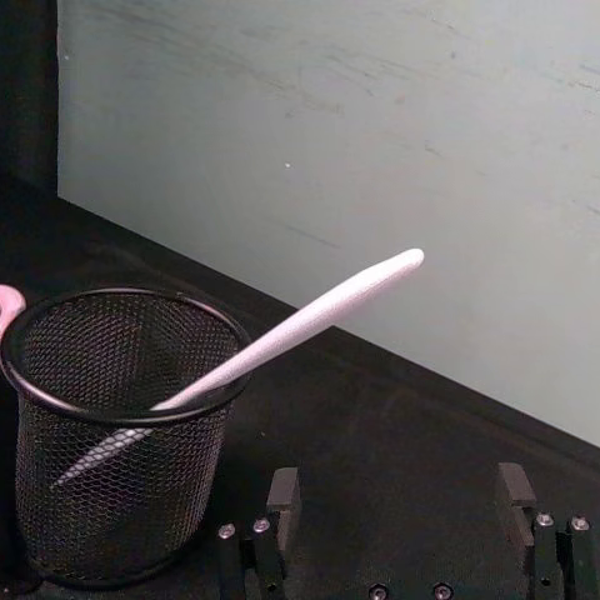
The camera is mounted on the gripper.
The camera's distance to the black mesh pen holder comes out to 17.9 centimeters.
